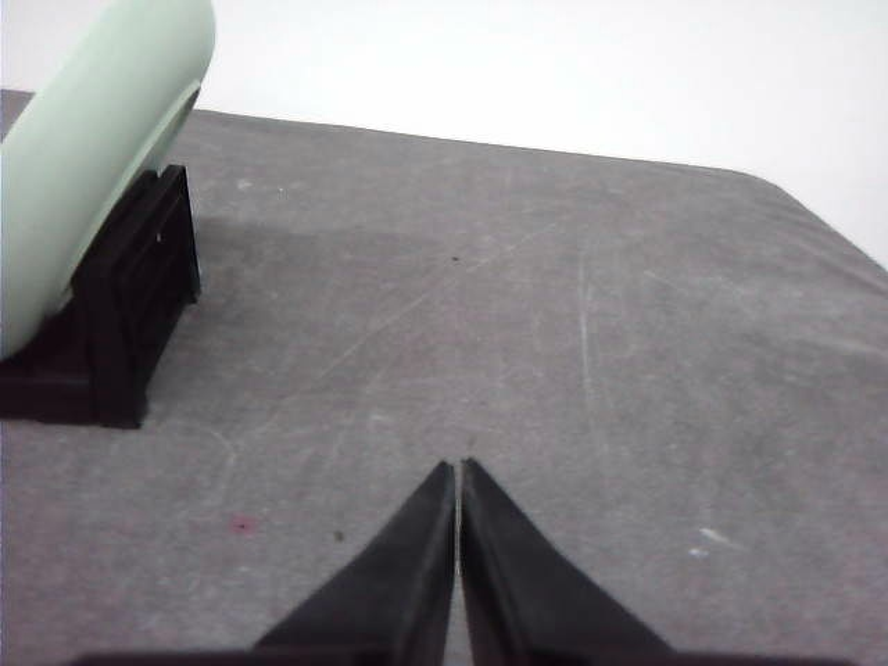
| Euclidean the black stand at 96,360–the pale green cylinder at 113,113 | 10.5 cm |
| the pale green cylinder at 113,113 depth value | 20.6 cm |
